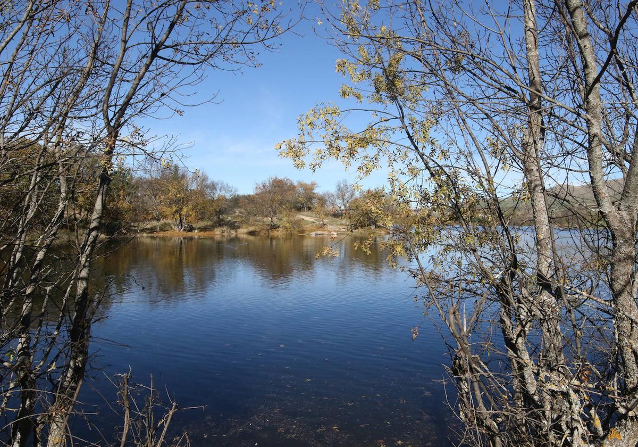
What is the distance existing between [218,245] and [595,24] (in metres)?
44.7

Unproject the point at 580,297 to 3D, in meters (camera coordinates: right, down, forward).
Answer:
(3.53, 1.00, 5.56)

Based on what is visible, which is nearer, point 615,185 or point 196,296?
point 615,185

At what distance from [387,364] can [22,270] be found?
411 inches

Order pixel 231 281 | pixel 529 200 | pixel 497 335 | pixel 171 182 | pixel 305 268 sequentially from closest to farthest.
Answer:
pixel 529 200, pixel 497 335, pixel 231 281, pixel 305 268, pixel 171 182

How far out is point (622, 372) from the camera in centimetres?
477

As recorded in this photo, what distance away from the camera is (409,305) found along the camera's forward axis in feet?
64.6

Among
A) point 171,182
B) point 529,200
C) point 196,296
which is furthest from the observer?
point 171,182

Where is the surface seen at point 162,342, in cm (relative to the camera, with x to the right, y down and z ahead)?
(-559, 426, 1470)

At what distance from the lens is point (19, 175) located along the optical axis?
4762 mm

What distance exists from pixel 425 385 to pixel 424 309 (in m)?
6.97

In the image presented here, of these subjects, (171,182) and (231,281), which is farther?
(171,182)

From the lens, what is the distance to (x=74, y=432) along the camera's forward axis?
9.08 metres

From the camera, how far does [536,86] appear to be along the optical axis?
6047 millimetres

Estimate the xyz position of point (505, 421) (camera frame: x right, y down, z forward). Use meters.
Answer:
(2.44, 2.60, 5.40)

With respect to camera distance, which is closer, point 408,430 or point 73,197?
point 73,197

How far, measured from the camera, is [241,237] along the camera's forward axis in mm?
61094

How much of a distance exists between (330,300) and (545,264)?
51.5 ft

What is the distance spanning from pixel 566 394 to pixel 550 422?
43cm

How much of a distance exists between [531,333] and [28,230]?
11.7m

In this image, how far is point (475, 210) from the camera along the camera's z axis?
7.74 metres

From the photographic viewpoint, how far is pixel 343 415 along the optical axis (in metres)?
10.1

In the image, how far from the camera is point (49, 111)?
5543 millimetres
